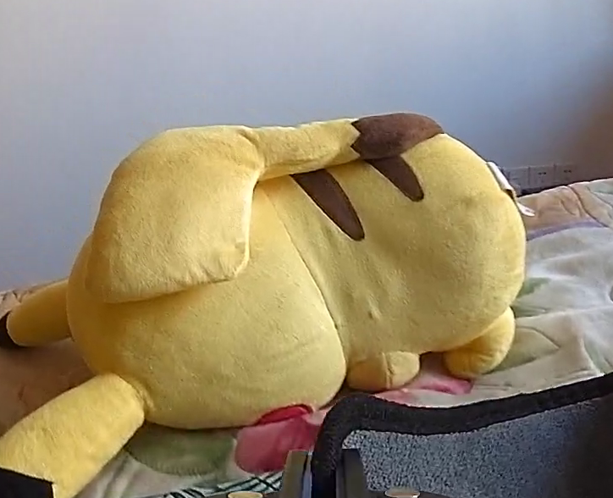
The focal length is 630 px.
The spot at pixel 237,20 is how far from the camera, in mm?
Its depth is about 1372 mm.
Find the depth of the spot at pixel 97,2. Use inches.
I'd estimate 50.8 in.
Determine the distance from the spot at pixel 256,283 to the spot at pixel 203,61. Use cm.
Looks like 106.1 cm.
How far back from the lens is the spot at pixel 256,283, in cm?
The depth is 45.2 cm.
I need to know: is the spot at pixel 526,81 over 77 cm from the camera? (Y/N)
Y
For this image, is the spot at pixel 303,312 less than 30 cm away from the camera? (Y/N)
N
